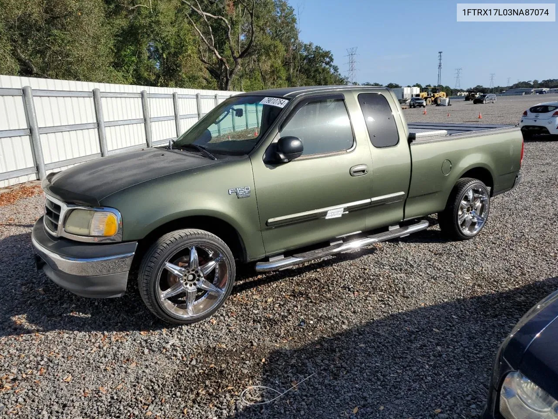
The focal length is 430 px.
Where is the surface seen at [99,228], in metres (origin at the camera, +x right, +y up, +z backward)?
(-1.34, -0.14, -3.23)

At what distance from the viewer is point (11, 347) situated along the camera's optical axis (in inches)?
131

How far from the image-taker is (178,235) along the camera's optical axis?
3.40 metres

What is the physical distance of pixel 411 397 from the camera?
2727 millimetres

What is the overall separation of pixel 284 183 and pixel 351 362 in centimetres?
159

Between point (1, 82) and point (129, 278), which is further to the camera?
point (1, 82)

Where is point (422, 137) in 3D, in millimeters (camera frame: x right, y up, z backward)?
(1654, 828, -4961)

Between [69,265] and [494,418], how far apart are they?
9.39 feet

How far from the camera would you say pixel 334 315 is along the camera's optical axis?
12.3 ft

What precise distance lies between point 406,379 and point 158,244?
2031 mm

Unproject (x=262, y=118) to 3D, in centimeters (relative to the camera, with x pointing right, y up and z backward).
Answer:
(-16, 87, -414)

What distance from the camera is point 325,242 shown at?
14.6 ft

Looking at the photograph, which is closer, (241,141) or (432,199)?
(241,141)

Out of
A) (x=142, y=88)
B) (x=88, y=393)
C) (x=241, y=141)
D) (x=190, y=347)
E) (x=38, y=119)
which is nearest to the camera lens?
(x=88, y=393)

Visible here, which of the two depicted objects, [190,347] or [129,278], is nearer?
[190,347]

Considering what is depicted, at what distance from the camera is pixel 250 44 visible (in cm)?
3766

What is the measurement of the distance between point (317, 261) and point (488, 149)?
8.62 feet

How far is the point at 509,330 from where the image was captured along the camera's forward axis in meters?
3.43

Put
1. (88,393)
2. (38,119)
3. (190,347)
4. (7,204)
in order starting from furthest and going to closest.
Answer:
(38,119), (7,204), (190,347), (88,393)

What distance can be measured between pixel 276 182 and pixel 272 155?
23cm

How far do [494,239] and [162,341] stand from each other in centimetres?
430

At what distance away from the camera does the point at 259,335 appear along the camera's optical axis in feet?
11.4

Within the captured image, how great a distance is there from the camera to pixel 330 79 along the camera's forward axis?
258 feet
